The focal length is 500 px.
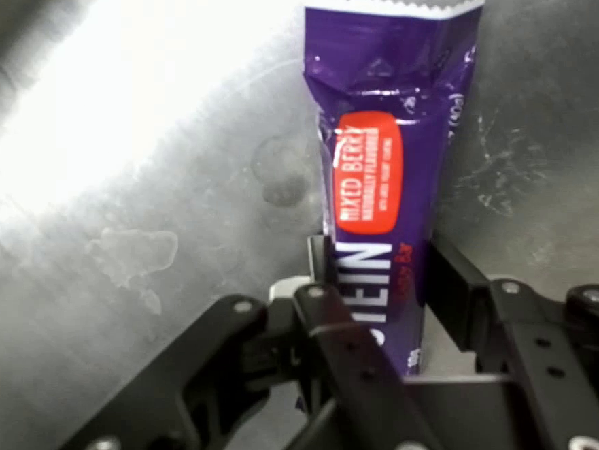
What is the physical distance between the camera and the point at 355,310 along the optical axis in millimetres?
153

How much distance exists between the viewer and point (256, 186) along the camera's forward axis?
0.166 meters

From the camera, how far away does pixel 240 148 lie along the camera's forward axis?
16.3 cm

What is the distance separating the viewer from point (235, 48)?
0.152m

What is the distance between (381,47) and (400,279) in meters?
0.067

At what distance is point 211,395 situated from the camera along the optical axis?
0.097 metres

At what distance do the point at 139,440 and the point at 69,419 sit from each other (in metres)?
0.125

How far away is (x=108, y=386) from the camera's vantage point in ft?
0.631

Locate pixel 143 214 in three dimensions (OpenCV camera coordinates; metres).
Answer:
(-0.055, -0.004, 0.174)

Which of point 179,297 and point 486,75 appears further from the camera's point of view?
point 179,297

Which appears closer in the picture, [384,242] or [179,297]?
[384,242]

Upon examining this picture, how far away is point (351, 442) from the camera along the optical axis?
0.265 feet

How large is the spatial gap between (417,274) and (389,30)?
0.232ft

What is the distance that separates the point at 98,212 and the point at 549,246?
15.3 centimetres

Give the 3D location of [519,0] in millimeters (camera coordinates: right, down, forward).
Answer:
(61, -62, 139)

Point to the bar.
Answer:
(383, 171)

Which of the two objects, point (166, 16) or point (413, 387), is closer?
point (413, 387)

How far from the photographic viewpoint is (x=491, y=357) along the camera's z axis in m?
0.098
